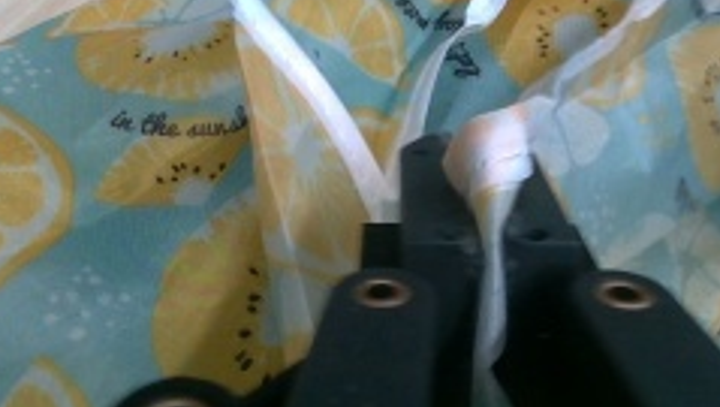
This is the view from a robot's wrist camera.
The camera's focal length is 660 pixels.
Prompt: What depth would a depth sensor at the camera report for point x=185, y=191 (centimeters)? Leave out the unit.
Response: 17.2

Prompt: does the camera sit more than 4 centimeters from point x=531, y=236
(yes/no)
Response: yes

Prompt: Quick one: depth of point x=257, y=73 (centimeters)? Leave out the unit.
Response: 15.1

Prompt: Does point x=492, y=209 appear closer to the camera than point x=64, y=312 in this picture? (yes/no)
Response: yes

Prompt: Guess how far point x=558, y=224 is from the lens. In centimeters, please. Leave out the unit.
Response: 8.4

Prompt: Give me the depth of point x=468, y=339. In centimeters, please. Leave out the unit.
Response: 8.4

Prompt: Determine the distance from point x=468, y=339 to point x=492, y=209. In centimeters, please. Leave out the unit.
Response: 1.7

